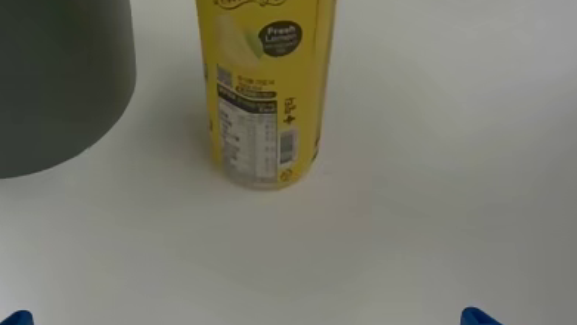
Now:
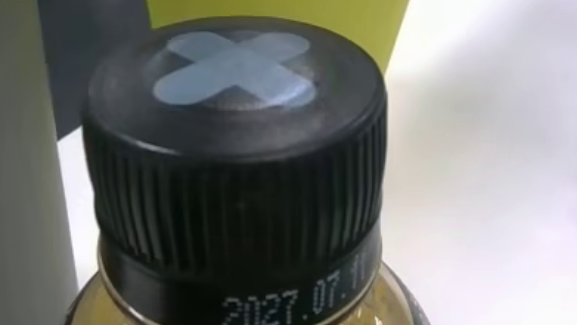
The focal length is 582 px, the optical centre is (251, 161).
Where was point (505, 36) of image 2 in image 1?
out of view
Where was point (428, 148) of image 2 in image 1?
out of view
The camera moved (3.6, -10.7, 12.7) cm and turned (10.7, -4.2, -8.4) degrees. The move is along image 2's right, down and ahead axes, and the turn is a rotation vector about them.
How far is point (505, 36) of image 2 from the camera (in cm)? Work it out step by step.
Match in image 1: out of view, so can't triangulate
Depth ≈ 53.7 cm
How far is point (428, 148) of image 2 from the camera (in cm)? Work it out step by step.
Match in image 1: out of view, so can't triangulate
Depth ≈ 41.7 cm
